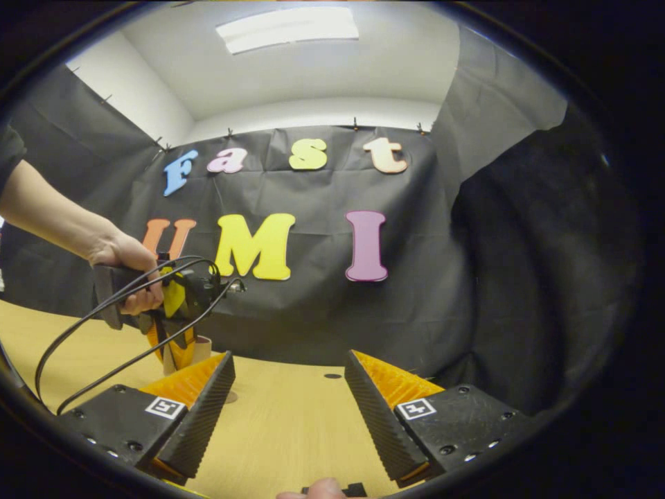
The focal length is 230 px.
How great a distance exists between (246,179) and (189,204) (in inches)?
14.26

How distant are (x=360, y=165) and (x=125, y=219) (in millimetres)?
1565

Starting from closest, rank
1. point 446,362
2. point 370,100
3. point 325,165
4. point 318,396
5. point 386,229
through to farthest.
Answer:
point 318,396 < point 446,362 < point 386,229 < point 325,165 < point 370,100

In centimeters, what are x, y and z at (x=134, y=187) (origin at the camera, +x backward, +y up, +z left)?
(-106.9, 55.8, 143.9)

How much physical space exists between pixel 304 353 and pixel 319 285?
0.30 meters

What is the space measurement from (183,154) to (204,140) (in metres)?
0.20

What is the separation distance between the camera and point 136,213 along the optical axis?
3.315 ft

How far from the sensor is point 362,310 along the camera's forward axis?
0.78 meters

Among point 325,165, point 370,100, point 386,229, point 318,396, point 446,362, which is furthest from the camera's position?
point 370,100

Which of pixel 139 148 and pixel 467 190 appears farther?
pixel 139 148

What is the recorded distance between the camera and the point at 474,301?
676 mm

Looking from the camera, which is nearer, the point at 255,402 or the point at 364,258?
the point at 255,402

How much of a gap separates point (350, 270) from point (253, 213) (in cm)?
52.9

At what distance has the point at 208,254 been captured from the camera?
891 mm

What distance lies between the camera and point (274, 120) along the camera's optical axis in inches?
72.56

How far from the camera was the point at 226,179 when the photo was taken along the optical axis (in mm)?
1058

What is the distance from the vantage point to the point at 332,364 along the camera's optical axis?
71.2 centimetres

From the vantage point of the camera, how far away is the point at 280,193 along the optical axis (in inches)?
39.32

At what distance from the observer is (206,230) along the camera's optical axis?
0.94 metres

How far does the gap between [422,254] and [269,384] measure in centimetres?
73.3

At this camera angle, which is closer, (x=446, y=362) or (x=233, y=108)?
(x=446, y=362)

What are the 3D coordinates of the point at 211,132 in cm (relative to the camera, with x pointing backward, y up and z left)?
(-189.0, 154.4, 129.3)

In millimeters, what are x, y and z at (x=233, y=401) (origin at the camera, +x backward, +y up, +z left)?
(-307, -350, 181)
